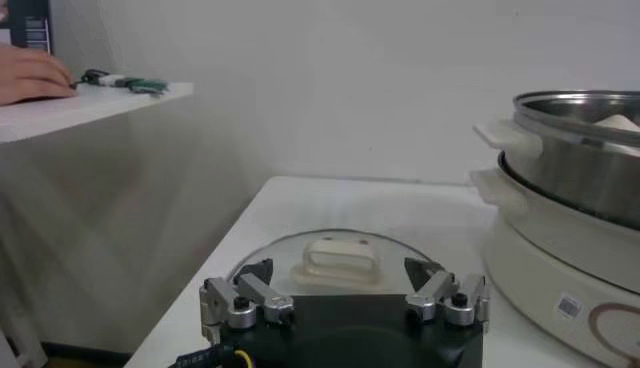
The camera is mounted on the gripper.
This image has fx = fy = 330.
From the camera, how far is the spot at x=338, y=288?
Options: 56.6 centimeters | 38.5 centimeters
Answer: 38.5 centimeters
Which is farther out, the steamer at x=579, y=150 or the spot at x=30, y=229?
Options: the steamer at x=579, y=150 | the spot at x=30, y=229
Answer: the spot at x=30, y=229
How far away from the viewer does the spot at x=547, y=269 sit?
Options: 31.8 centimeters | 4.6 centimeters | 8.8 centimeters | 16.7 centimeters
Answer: 31.8 centimeters
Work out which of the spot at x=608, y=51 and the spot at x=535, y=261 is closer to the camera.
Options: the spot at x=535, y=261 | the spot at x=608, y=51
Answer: the spot at x=535, y=261
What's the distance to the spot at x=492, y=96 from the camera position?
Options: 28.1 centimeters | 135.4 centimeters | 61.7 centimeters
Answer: 61.7 centimeters
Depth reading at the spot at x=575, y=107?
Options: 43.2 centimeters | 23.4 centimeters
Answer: 43.2 centimeters
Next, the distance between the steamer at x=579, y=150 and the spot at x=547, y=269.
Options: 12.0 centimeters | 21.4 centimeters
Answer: 12.0 centimeters
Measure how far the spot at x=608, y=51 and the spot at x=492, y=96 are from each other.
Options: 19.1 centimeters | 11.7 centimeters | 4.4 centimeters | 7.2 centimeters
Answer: 19.1 centimeters
